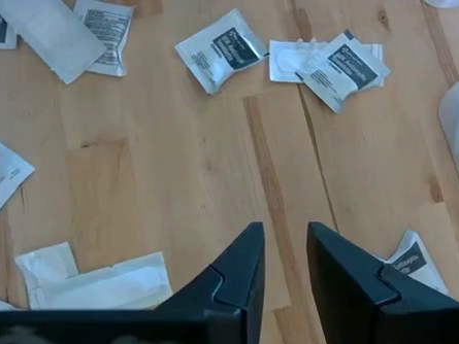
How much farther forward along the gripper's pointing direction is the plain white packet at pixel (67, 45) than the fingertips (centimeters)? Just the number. 17.2
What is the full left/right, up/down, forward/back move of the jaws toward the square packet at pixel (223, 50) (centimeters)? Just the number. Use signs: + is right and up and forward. [-4.0, +6.0, +17.9]
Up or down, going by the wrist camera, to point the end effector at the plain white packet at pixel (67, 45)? up
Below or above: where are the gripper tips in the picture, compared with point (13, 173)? below
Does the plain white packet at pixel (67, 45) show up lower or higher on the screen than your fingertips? higher
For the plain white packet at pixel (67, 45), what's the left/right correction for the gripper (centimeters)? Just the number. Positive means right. -15.5
